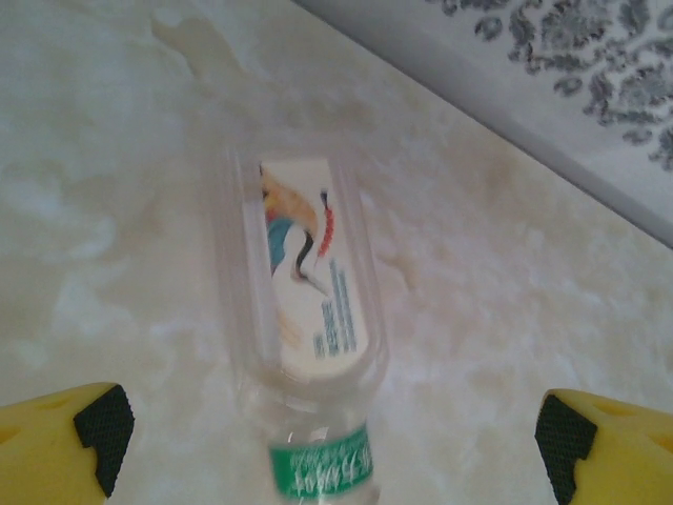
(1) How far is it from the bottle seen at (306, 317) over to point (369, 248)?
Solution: Just about 7.1 cm.
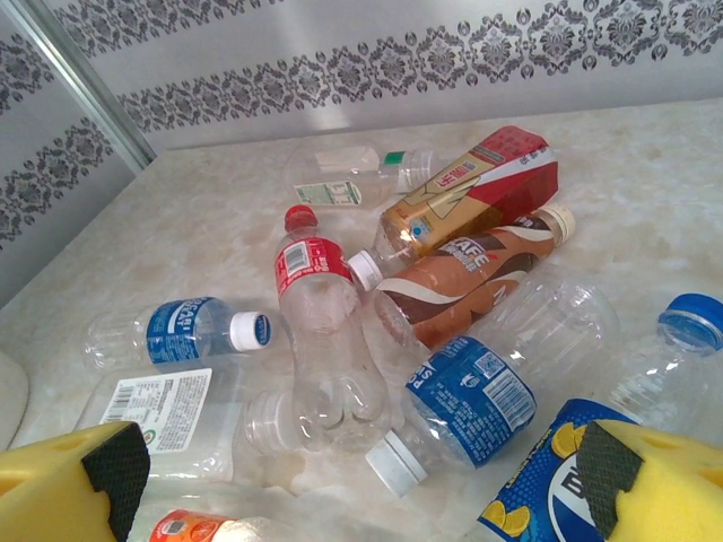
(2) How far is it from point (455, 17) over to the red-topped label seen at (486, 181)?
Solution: Just about 23.1 cm.
